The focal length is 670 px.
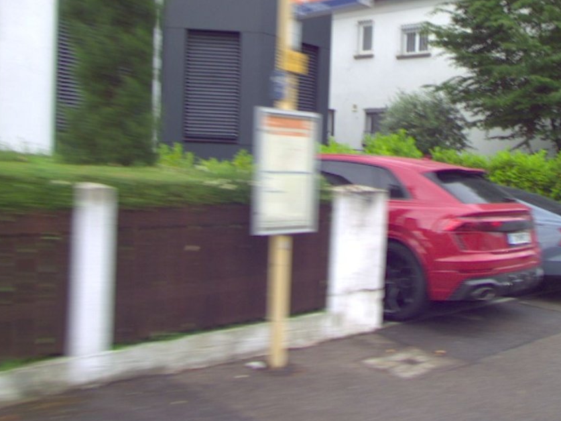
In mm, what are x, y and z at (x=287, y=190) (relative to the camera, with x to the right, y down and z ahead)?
(59, -144, 4980)

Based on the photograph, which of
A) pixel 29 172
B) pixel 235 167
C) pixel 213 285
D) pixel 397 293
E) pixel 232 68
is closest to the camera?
pixel 29 172

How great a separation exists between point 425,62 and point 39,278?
20.1m

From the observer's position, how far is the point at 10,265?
4.02 m

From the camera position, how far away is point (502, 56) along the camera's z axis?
16848 millimetres

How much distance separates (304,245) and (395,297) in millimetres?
1600

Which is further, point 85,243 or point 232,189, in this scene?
point 232,189

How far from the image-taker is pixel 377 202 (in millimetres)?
6148

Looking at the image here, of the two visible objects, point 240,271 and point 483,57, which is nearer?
point 240,271

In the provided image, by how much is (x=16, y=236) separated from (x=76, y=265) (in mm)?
399

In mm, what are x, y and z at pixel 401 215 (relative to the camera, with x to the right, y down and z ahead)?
(1204, 48, 6595)

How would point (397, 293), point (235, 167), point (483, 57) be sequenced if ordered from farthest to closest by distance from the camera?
point (483, 57) > point (397, 293) > point (235, 167)

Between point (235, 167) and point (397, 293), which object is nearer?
point (235, 167)

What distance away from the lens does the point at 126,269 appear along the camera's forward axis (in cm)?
448

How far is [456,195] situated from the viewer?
6.61m

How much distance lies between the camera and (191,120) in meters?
13.5

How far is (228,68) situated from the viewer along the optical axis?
529 inches

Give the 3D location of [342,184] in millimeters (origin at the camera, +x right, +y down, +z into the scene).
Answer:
(571, -228, 6019)

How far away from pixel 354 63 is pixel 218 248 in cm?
2059

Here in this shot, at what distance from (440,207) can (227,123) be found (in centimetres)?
788

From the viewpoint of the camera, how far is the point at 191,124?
44.2 ft

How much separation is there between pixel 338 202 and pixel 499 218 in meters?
1.76

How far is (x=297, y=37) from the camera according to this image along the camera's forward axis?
4894mm
